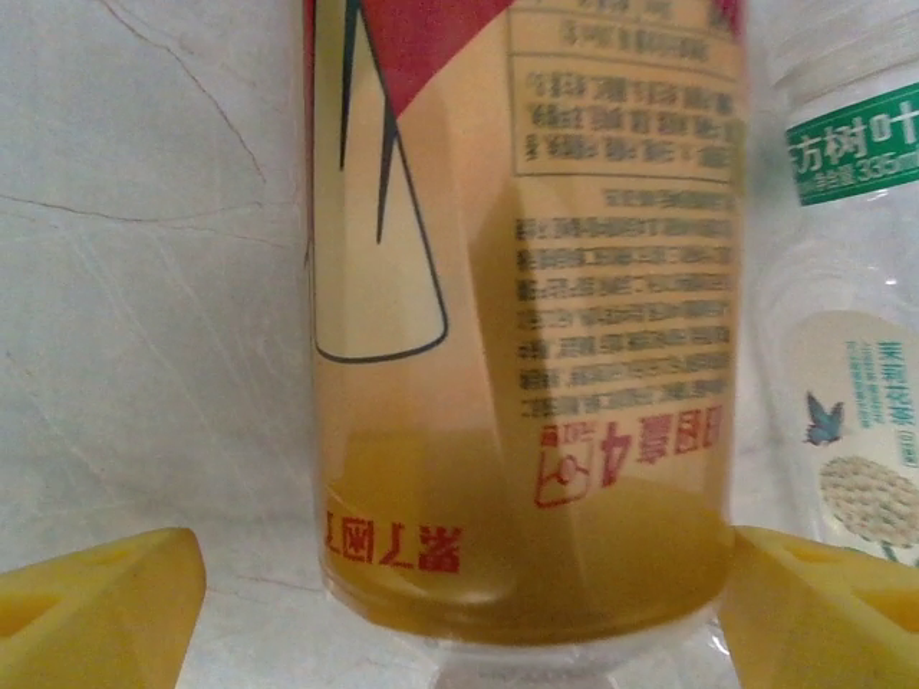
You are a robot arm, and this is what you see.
1. In a straight line, how far is the pale printed label at <853, 359> from the fingertips? Give it in m. Roughly is fine.
~0.10 meters
